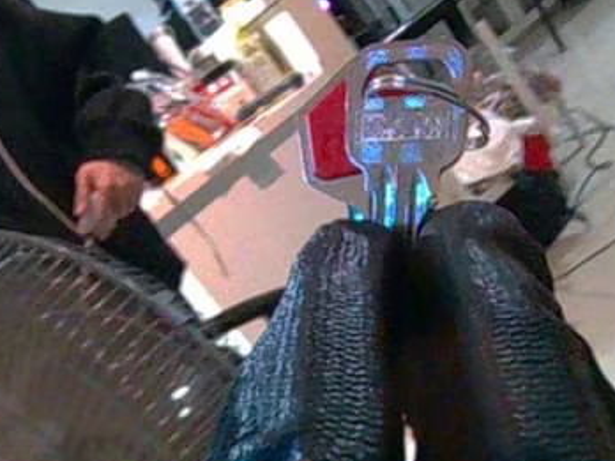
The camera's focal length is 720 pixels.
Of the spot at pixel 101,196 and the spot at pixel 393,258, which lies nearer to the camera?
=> the spot at pixel 393,258
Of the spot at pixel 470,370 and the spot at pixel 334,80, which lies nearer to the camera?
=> the spot at pixel 470,370
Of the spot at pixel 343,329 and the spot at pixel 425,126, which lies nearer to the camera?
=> the spot at pixel 343,329
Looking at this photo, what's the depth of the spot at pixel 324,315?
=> roughly 69 mm
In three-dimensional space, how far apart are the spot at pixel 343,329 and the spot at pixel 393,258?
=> roughly 21 mm
